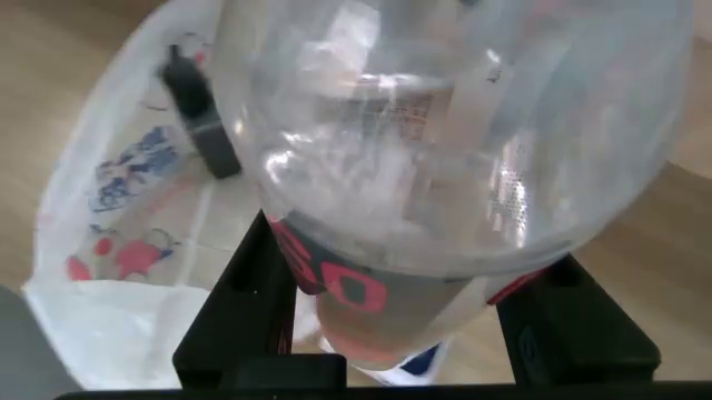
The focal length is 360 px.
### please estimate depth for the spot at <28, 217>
35.3 cm

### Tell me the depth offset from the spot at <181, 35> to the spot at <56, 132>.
8.8 cm

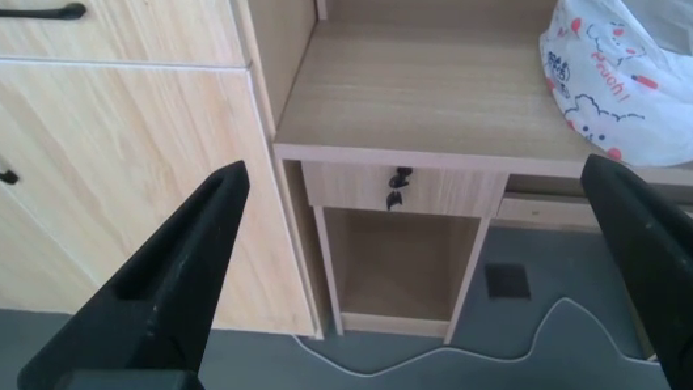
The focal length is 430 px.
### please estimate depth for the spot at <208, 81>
48.5 cm

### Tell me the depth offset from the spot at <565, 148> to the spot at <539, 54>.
12.2 cm

